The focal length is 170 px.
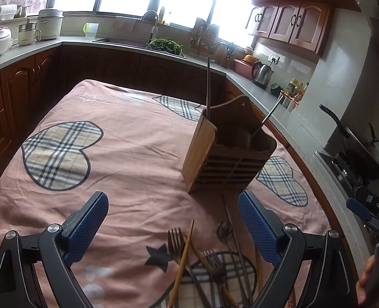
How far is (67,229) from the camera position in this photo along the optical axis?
0.206 feet

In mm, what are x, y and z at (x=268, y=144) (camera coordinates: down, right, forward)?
(-17, 158, 322)

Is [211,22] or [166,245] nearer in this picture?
[166,245]

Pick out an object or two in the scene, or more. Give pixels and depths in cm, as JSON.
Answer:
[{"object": "spoon", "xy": [224, 229], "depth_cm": 26.8}, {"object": "wooden utensil holder", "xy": [225, 162], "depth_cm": 29.6}, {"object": "wooden chopstick", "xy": [182, 266], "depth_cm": 20.9}, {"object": "fork", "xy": [176, 245], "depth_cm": 23.6}, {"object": "pink cloth", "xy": [129, 157], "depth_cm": 33.9}]

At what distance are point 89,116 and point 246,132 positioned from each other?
374 millimetres

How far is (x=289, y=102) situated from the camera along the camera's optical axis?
109.4cm

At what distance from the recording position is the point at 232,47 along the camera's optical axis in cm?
153.0

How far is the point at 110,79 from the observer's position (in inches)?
48.50

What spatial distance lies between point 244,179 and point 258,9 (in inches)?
75.06

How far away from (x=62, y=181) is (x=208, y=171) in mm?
253

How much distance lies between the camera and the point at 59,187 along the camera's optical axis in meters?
0.225

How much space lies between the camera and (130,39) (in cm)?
145.1

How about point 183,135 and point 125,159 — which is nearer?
point 125,159

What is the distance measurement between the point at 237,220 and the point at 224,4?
2.252 meters

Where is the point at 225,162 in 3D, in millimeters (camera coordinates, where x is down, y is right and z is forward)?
(15, 62, 296)

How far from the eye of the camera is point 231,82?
4.063ft

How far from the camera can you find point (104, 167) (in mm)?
295

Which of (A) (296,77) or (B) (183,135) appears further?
(A) (296,77)
